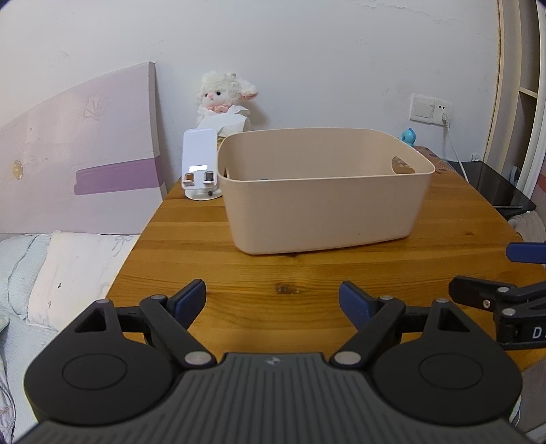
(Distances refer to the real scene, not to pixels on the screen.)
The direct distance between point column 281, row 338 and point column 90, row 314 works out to 20.6 centimetres.
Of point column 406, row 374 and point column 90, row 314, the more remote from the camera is point column 90, row 314.
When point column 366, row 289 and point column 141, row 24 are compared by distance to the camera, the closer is point column 366, row 289.
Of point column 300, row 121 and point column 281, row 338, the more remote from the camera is point column 300, row 121.
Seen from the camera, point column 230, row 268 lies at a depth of 33.1 centimetres.
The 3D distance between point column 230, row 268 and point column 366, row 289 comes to 17.7 centimetres.
